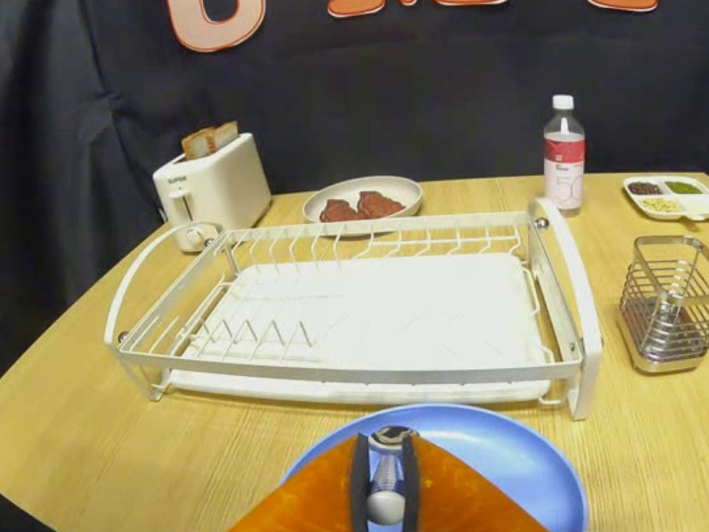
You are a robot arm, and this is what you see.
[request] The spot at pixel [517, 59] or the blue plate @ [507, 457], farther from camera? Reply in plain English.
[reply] The spot at pixel [517, 59] is deeper.
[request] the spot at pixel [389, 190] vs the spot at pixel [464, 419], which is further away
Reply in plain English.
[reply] The spot at pixel [389, 190].
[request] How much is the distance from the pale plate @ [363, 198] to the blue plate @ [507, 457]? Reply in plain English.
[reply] Estimated: 54.4 cm.
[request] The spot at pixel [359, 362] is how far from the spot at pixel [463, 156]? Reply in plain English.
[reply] I get 58.6 cm.
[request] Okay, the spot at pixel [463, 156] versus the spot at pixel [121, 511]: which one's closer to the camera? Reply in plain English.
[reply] The spot at pixel [121, 511] is in front.
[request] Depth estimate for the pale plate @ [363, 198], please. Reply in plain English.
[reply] The pale plate @ [363, 198] sits about 70.7 cm away.
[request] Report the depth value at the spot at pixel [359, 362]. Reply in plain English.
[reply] About 37.4 cm.
